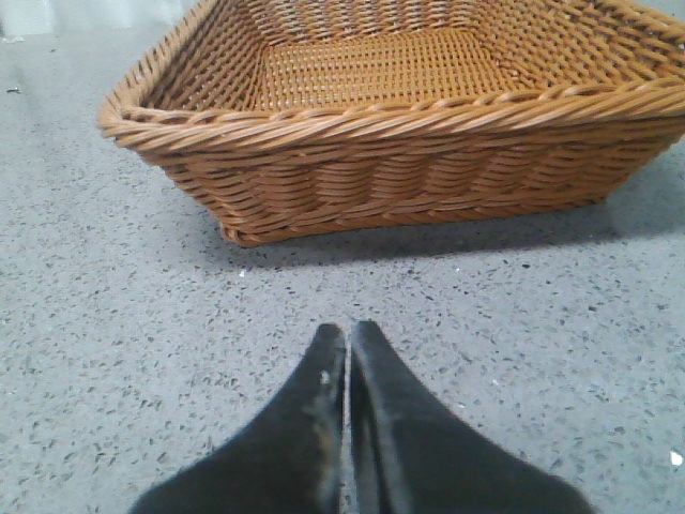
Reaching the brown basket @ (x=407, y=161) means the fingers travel 2.5 centimetres right, 2.9 centimetres up and 9.4 centimetres forward.
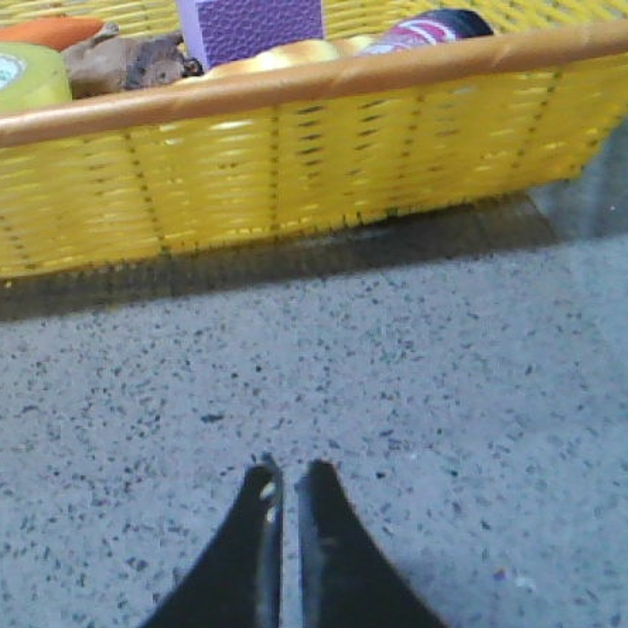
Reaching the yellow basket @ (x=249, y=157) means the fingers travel 0.9 centimetres left, 4.5 centimetres up and 11.5 centimetres forward.
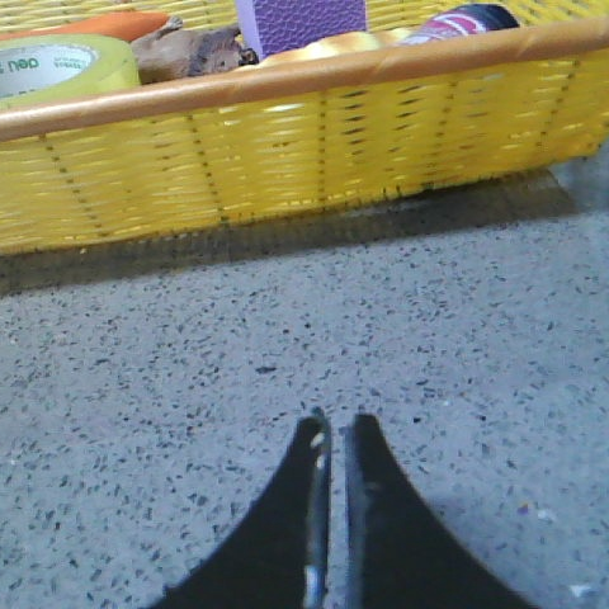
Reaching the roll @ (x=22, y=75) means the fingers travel 15.0 centimetres left, 6.2 centimetres up and 23.3 centimetres forward.
